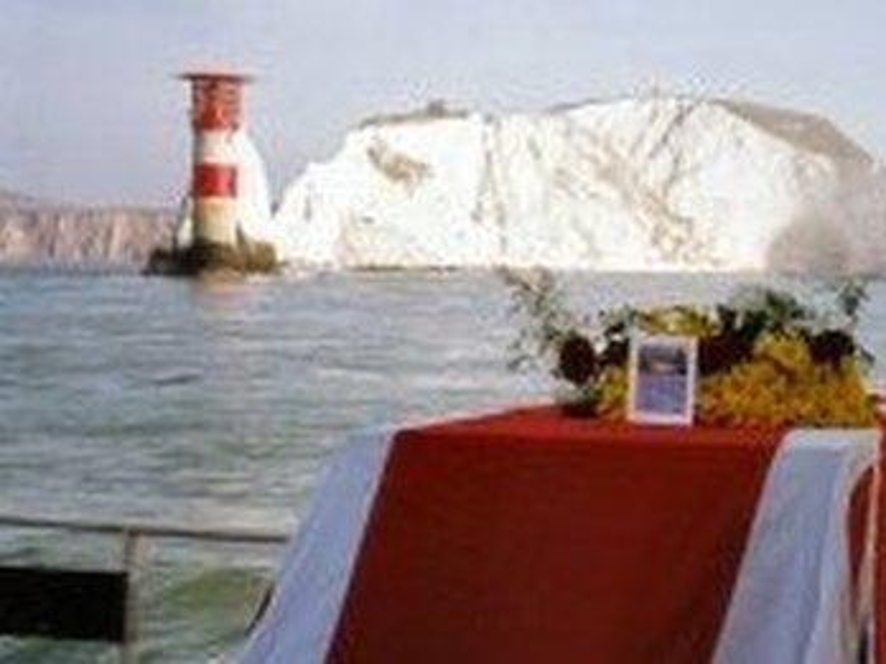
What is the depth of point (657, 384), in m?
4.605
